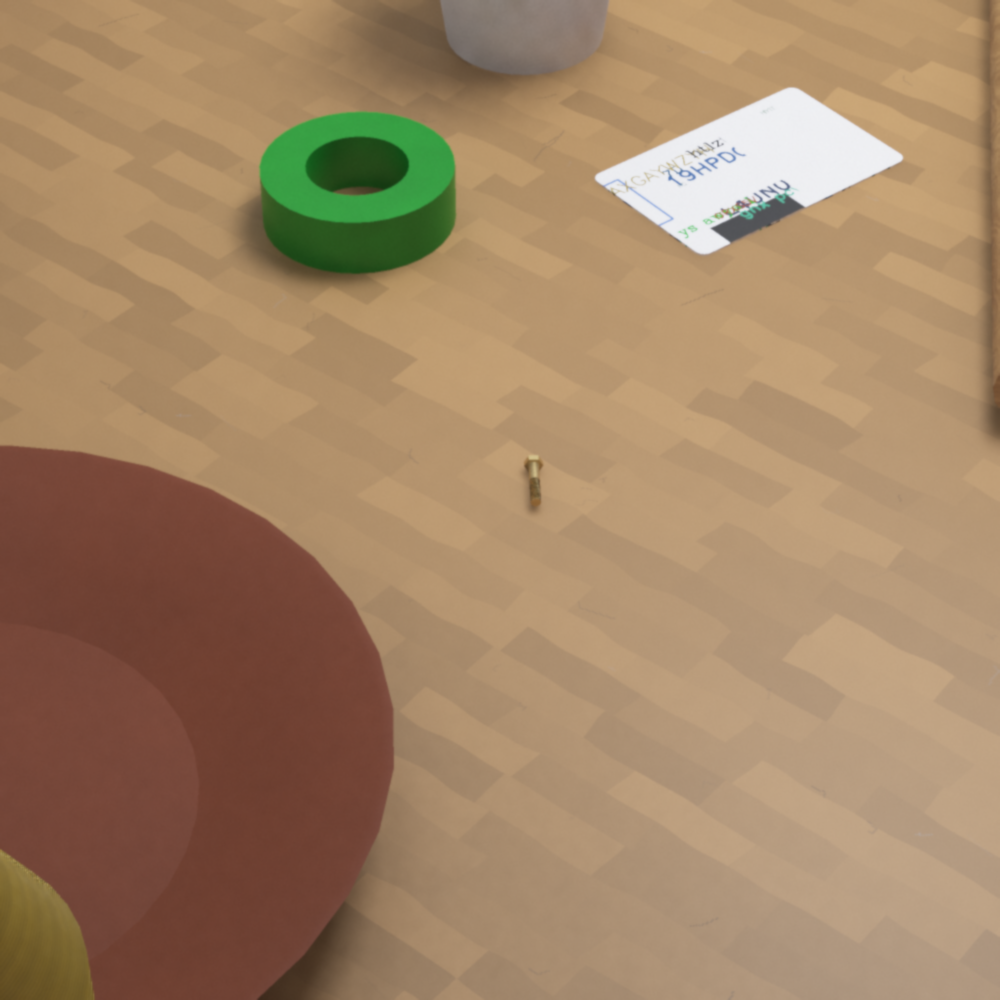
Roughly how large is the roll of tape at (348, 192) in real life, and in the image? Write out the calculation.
Real size: about 5.9 cm
Opposite edges: (261, 198), (455, 186)
Size in pixels = sqrt((455 - 261)^2 + (198 - 186)^2) = 194 px
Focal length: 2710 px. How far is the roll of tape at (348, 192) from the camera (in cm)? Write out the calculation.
Depth = focal length * real size / size in pixels = 2710 * 5.9 / 194 = 82.4 cm
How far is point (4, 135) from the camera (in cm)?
88.1
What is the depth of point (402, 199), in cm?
81.9
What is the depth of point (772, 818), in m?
0.656
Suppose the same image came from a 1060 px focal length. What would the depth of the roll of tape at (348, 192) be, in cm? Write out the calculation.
Depth = focal length * real size / size in pixels = 1060 * 5.9 / 194 = 32.2 cm
